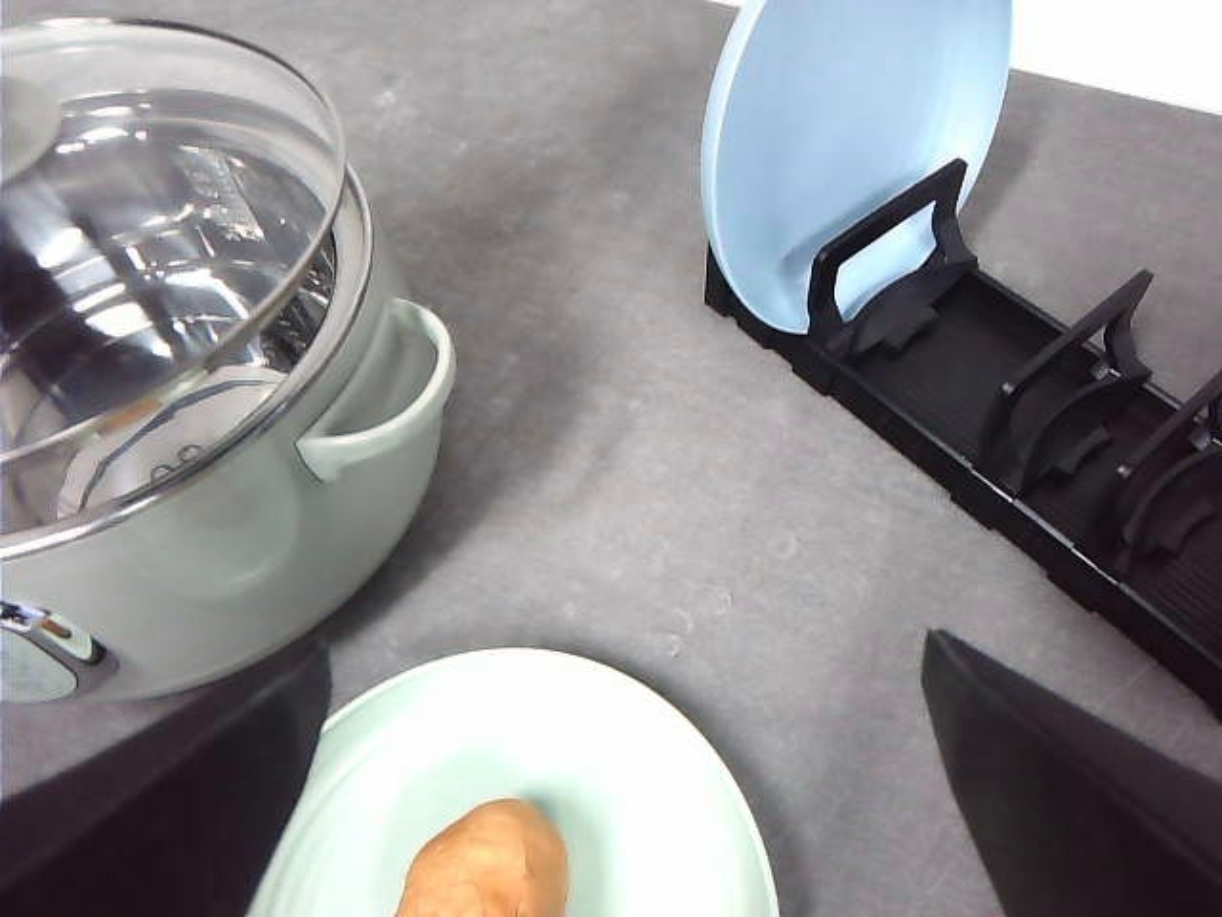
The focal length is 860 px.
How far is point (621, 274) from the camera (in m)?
0.51
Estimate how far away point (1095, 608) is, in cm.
37.9
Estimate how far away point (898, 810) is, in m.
0.34
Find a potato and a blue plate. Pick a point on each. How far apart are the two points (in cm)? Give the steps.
Potato: pixel (499, 864), depth ~ 28.4 cm
Blue plate: pixel (842, 100), depth ~ 41.6 cm
Offset across the image ~ 33.7 cm
Depth offset = 41.6 - 28.4 = 13.2 cm
Total distance = sqrt(offset across the image**2 + depth offset**2) = sqrt(33.7**2 + 13.2**2) = 36.2 cm
